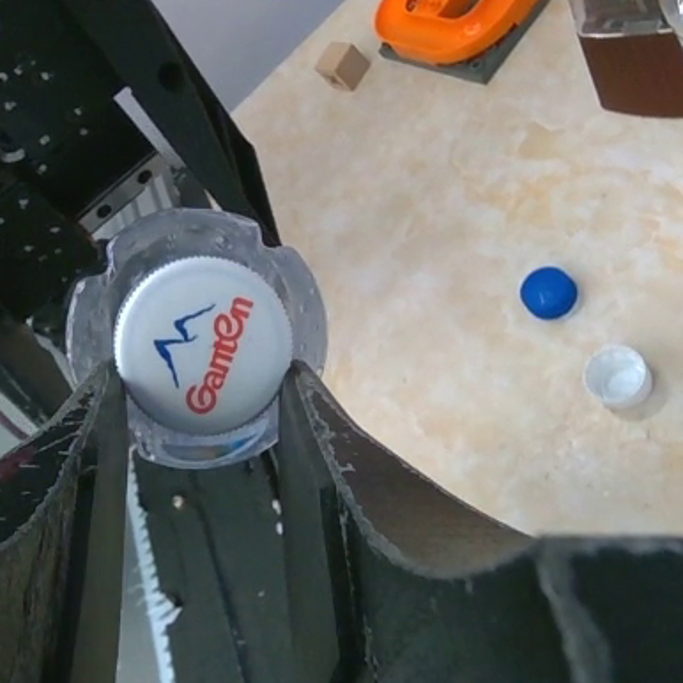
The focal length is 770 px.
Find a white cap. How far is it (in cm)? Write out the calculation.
Pixel: (200, 321)
Endpoints: (150, 274), (255, 414)
Apparent span = sqrt((255 - 150)**2 + (414 - 274)**2) = 175 px
True span ~ 3.1 cm
Distance = focal length * true span / apparent span = 770 * 3.1 / 175 = 13.6 cm
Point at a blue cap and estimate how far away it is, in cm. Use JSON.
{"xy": [551, 292], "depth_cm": 44.2}
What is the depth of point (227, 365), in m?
0.135
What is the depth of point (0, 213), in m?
0.250
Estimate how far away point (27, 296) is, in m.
0.271
